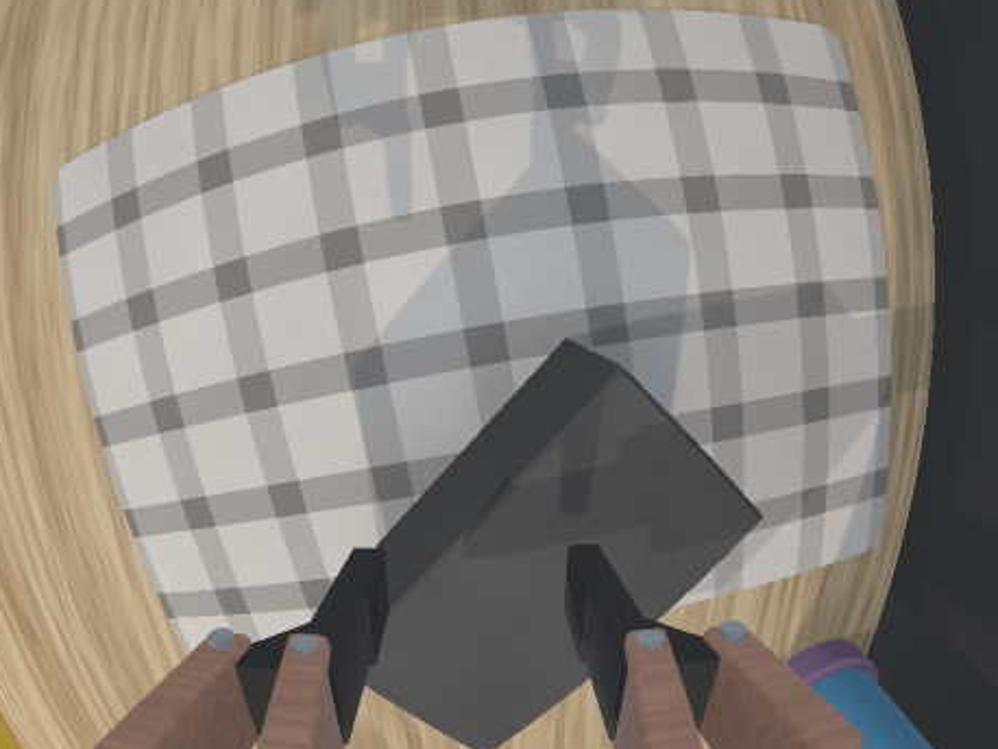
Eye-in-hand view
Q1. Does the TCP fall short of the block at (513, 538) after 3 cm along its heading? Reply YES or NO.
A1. NO

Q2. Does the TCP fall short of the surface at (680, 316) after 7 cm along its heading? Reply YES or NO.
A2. YES

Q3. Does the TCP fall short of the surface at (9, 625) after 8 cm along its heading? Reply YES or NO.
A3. YES

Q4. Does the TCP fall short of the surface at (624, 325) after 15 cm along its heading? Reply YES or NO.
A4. NO

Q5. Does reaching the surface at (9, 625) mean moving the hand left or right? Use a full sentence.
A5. Relative to my fingers, the surface at (9, 625) is on my left.

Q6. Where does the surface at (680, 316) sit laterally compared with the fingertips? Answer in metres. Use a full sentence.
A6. The left/right gap between the gripper fingers and the surface at (680, 316) measures 0.085 m to the right.

